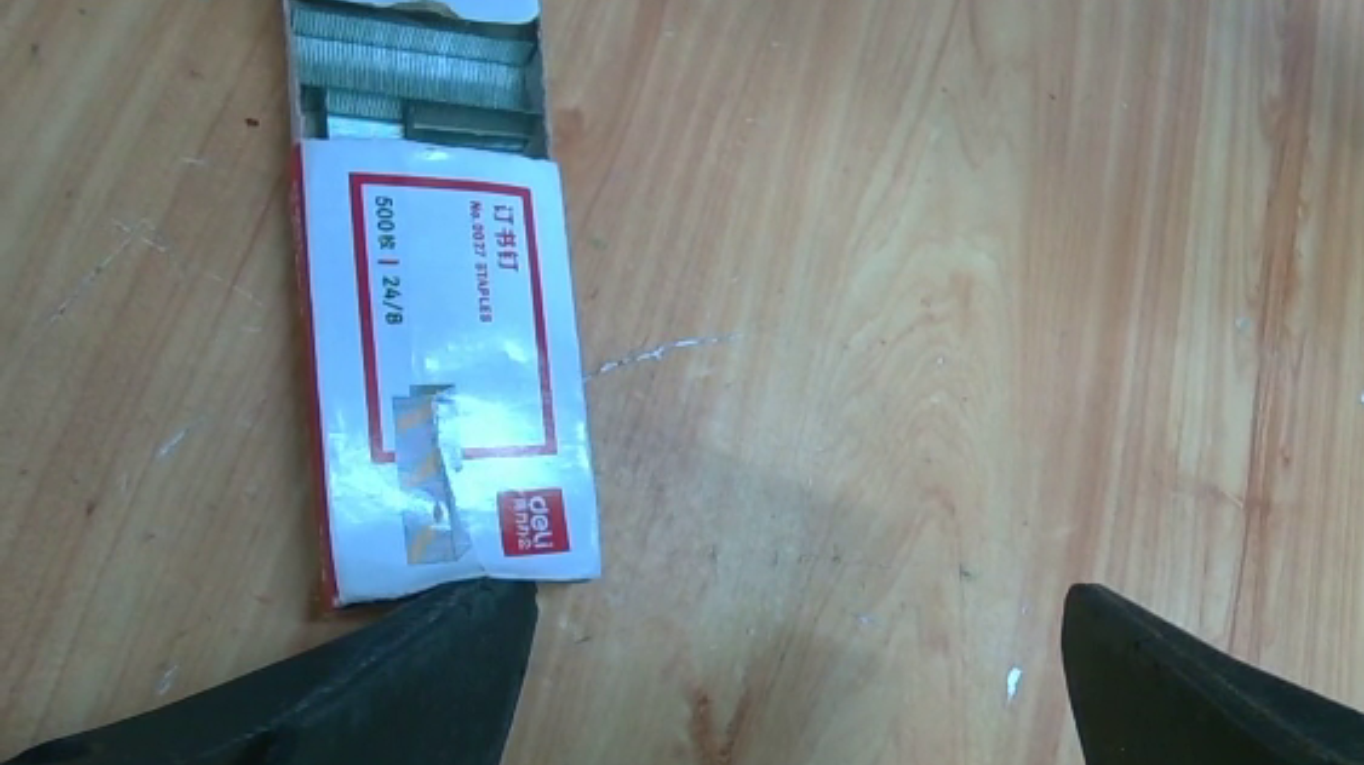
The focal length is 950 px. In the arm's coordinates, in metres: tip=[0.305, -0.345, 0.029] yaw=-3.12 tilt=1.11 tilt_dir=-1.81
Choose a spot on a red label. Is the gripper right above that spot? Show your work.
Red label: pixel (529, 514)
Spot straight below the gripper: (722, 598)
Gap right in the image ≈ -0.039 m
Gap up in the image ≈ 0.010 m
Image right, in the arm's axes = (cos(yaw), sin(yaw)) = (cos(-3.12), sin(-3.12)) = (-1.000, -0.022)
Image up, in the arm's axes = (-sin(yaw), cos(yaw)) = (0.022, -1.000)
Move = gap right × image right + gap up × image up = -0.039 × (-1.000, -0.022) + 0.010 × (0.022, -1.000) = (0.039, -0.009) m
New position = tip + move = (0.305, -0.345) + (0.039, -0.009) = (0.344, -0.354) m
Length of the move = √(0.039² + (-0.009)²) = 0.040 m
Lined up (within 0.02 m)? 0.040 ≥ 0.02, so no
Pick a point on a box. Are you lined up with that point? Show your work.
Box: pixel (432, 262)
Spot straight below the gripper: (722, 598)
Gap right in the image ≈ -0.056 m
Gap up in the image ≈ 0.046 m
Image right, in the arm's axes = (cos(yaw), sin(yaw)) = (cos(-3.12), sin(-3.12)) = (-1.000, -0.022)
Image up, in the arm's axes = (-sin(yaw), cos(yaw)) = (0.022, -1.000)
Move = gap right × image right + gap up × image up = -0.056 × (-1.000, -0.022) + 0.046 × (0.022, -1.000) = (0.057, -0.045) m
New position = tip + move = (0.305, -0.345) + (0.057, -0.045) = (0.362, -0.390) m
Length of the move = √(0.057² + (-0.045)²) = 0.073 m
Lined up (within 0.02 m)? 0.073 ≥ 0.02, so no
